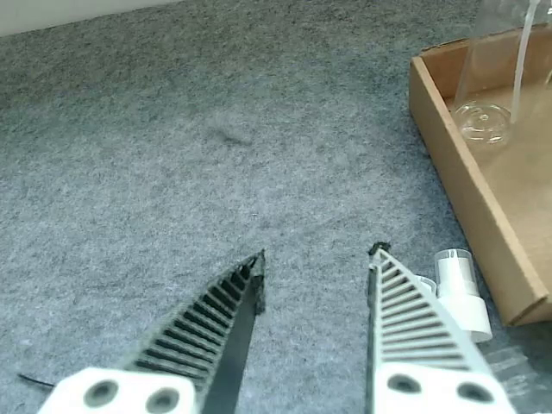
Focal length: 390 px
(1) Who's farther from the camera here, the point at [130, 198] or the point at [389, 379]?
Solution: The point at [130, 198].
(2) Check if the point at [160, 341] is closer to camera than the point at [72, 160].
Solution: Yes.
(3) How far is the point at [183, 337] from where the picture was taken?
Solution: 9.2 cm.
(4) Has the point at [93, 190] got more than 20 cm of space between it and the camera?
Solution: Yes.
